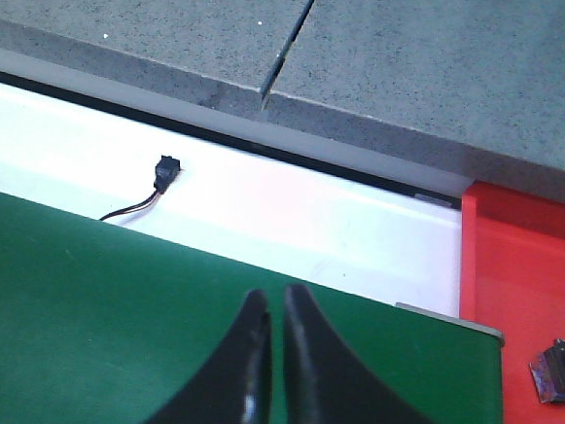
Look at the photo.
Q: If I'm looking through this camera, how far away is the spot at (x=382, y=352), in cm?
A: 33.0 cm
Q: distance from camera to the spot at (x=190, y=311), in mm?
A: 330 mm
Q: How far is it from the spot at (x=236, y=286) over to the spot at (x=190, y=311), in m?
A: 0.037 m
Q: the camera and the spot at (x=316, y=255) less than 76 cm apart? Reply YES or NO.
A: YES
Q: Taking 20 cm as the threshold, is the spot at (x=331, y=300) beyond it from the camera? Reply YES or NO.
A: YES
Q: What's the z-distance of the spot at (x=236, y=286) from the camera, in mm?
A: 345 mm
